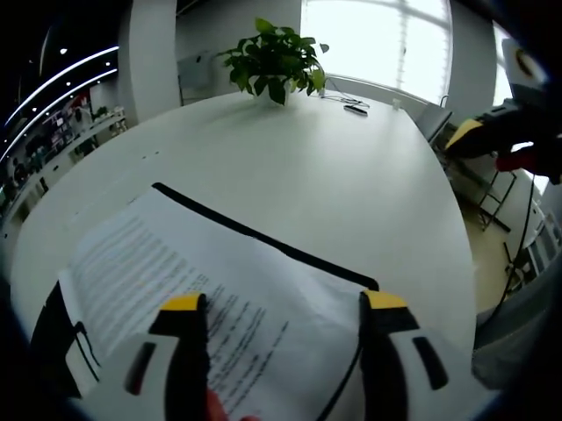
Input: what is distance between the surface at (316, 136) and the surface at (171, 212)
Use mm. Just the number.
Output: 325
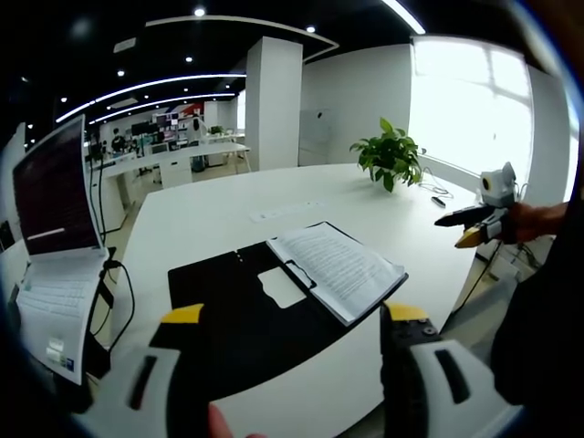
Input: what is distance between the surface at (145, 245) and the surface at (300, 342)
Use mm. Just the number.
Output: 520
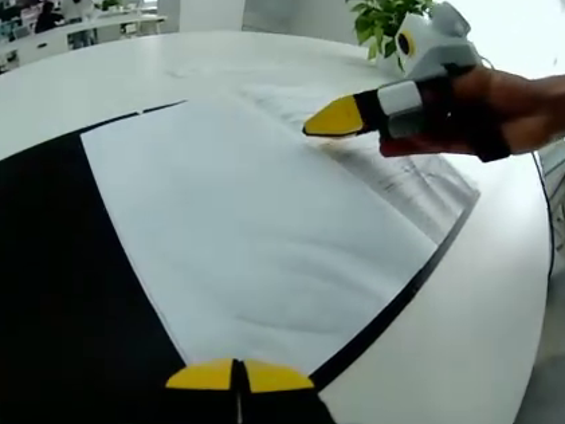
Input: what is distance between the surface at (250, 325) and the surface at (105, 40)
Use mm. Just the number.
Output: 5034
